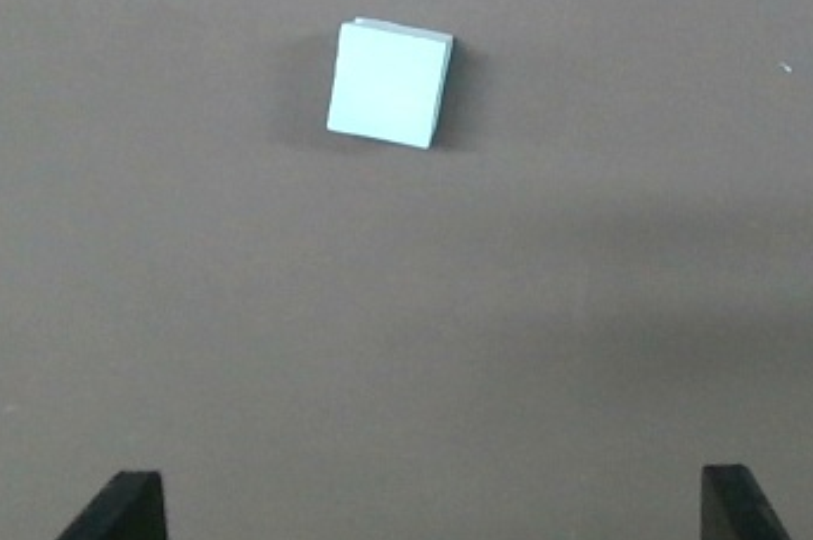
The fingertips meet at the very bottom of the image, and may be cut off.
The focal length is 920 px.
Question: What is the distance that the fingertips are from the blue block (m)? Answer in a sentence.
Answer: It's 0.360 meters.

